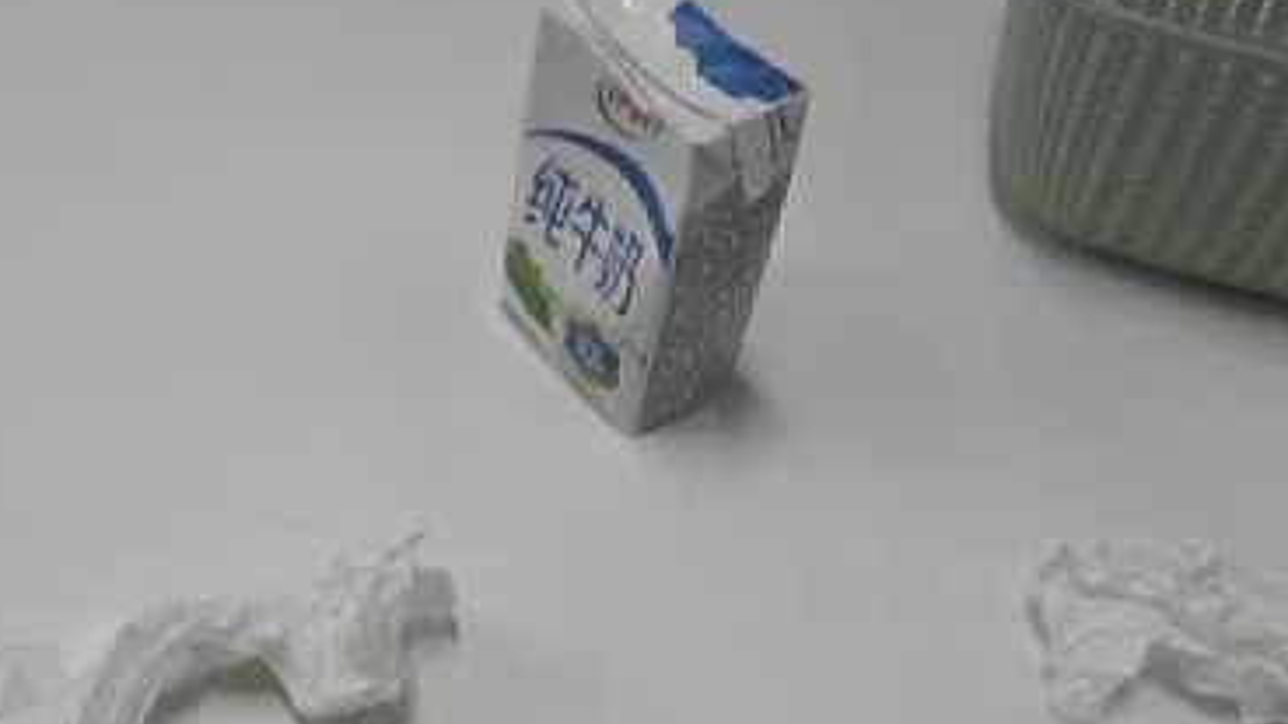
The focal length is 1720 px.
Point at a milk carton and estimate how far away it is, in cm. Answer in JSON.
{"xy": [642, 201], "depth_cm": 41.2}
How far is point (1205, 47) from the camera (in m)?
0.448
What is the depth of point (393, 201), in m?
0.513
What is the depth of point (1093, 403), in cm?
48.7
